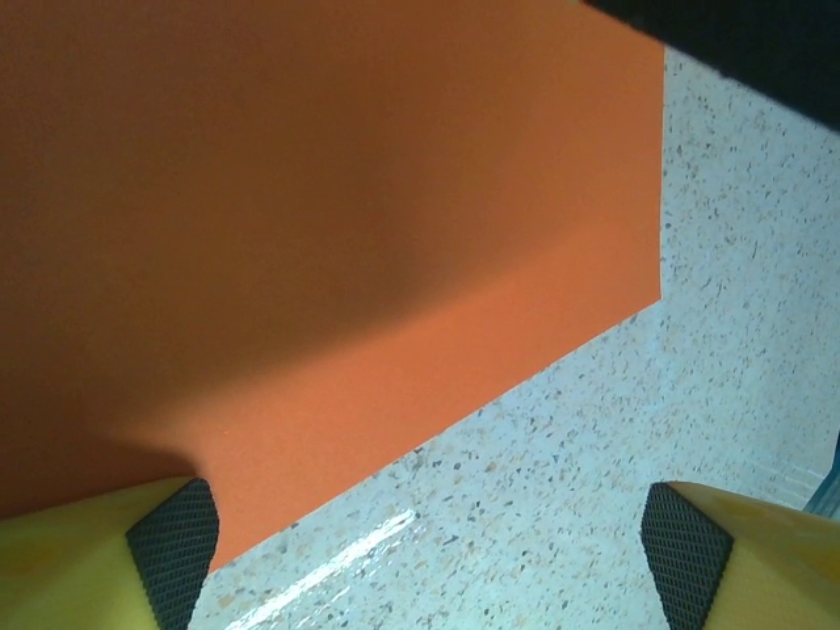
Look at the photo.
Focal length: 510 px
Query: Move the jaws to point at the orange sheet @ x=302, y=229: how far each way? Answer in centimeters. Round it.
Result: left: 2 cm, up: 4 cm
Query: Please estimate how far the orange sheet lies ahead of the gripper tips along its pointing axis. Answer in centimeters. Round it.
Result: 2 cm
